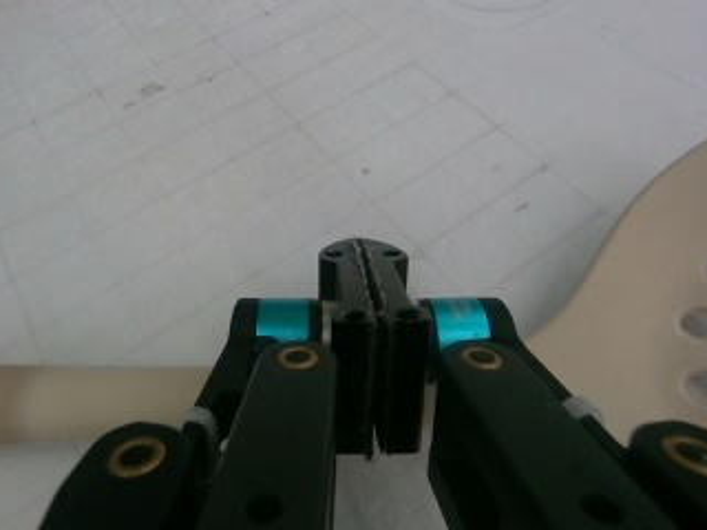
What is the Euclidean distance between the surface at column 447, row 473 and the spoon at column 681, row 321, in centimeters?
6
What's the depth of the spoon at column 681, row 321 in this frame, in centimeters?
10
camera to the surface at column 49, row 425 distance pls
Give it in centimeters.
9
